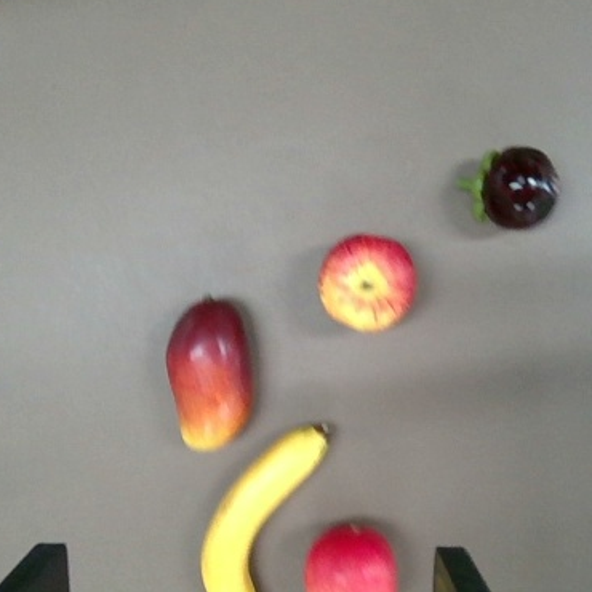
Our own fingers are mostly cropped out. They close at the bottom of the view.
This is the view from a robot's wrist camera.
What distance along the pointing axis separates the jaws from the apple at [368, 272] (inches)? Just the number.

11.8

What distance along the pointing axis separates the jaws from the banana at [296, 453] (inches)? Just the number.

13.1

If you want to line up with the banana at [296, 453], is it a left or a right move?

right

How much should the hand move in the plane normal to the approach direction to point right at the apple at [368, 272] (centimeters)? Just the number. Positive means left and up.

[-6.7, 8.9]

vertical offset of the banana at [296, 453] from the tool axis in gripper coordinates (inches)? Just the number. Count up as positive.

-2.2

